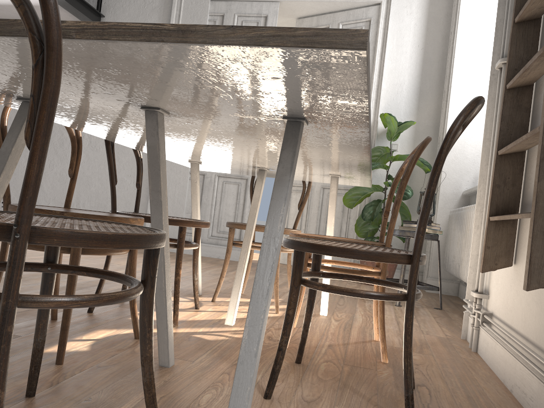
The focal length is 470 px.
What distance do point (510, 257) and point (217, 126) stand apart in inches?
49.0

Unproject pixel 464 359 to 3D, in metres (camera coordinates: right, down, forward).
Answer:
(0.82, 0.65, 2.01)

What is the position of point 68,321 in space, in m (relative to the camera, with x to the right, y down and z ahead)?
(-0.62, 0.34, 1.42)

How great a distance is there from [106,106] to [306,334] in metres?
0.99

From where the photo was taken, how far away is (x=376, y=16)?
484cm

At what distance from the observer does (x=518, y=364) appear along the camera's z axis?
159cm

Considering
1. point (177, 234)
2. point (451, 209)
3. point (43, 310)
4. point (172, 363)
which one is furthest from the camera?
point (177, 234)

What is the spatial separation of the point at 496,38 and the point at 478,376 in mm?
1697

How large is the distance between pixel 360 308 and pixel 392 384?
142 cm

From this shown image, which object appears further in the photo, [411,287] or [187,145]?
[187,145]

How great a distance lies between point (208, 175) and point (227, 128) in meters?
3.81

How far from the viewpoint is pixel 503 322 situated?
1.87 m

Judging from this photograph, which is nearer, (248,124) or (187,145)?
(248,124)

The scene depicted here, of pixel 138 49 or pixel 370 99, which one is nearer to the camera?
pixel 138 49

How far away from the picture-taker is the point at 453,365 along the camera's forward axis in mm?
1890

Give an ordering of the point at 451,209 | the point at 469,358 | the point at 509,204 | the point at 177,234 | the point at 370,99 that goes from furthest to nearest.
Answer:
the point at 177,234
the point at 451,209
the point at 469,358
the point at 509,204
the point at 370,99

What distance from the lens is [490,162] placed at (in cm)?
225

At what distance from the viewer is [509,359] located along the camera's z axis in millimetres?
1688

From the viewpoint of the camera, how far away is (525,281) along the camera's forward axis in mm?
1315

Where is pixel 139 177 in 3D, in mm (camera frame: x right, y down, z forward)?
(-670, -154, 2383)

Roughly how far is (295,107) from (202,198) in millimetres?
4208

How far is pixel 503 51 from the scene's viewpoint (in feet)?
7.40

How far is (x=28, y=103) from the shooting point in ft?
4.23
